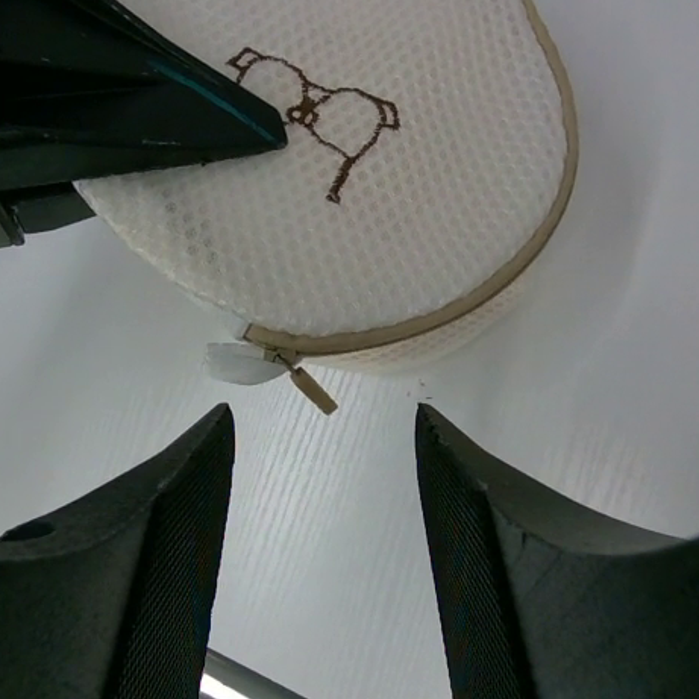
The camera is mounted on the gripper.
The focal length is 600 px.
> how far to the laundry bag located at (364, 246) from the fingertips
approx. 5.2 cm
